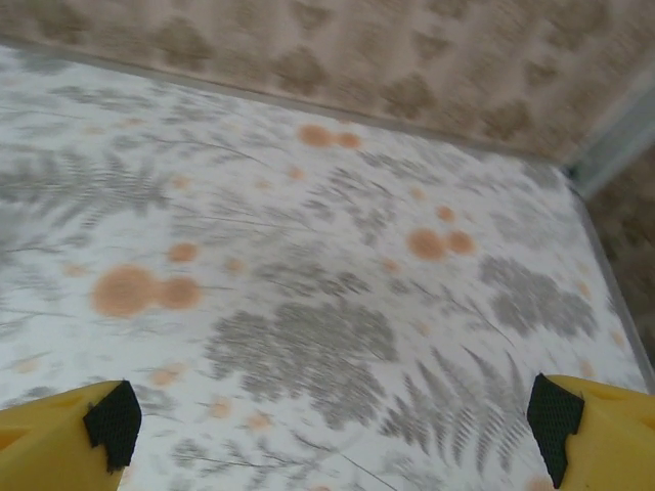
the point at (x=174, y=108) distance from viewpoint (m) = 0.44
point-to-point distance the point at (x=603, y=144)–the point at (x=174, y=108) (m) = 0.55
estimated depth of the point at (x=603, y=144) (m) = 0.54
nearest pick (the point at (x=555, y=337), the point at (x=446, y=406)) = point at (x=446, y=406)
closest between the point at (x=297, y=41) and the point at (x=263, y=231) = point at (x=263, y=231)
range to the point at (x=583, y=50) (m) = 0.45
